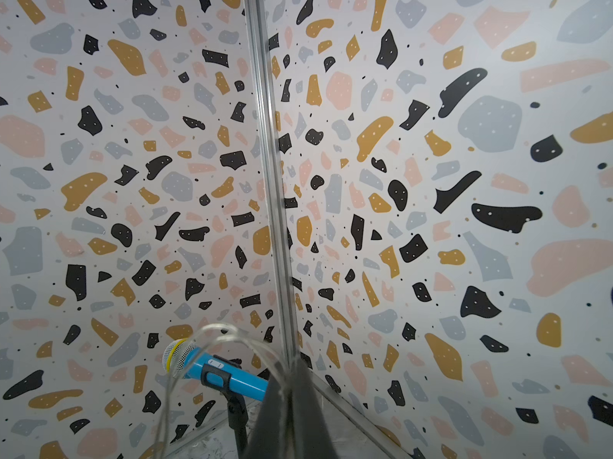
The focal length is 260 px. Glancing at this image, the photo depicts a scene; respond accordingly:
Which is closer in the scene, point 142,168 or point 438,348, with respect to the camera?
point 438,348

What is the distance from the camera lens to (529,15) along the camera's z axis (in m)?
0.258

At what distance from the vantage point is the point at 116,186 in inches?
17.25

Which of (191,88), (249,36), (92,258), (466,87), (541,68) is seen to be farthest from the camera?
(249,36)

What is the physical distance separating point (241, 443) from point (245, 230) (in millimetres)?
366

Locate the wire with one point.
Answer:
[221, 330]

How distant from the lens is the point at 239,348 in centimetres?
60.4

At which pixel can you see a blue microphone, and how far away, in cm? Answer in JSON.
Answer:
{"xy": [243, 383], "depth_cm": 32.5}

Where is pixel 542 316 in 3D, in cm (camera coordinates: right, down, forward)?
(24.6, 8.5, 28.9)

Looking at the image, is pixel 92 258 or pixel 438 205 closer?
pixel 438 205

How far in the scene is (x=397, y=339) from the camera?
433 millimetres

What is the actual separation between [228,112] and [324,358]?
1.817 feet

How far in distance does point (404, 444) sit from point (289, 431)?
0.516 metres

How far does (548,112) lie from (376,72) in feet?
0.680

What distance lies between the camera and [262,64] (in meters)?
0.550

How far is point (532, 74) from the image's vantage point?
0.263 meters

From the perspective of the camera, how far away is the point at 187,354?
35.7 centimetres

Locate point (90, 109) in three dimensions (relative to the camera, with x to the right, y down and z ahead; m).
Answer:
(-0.367, -0.190, 0.410)

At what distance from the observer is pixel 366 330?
48.1 centimetres
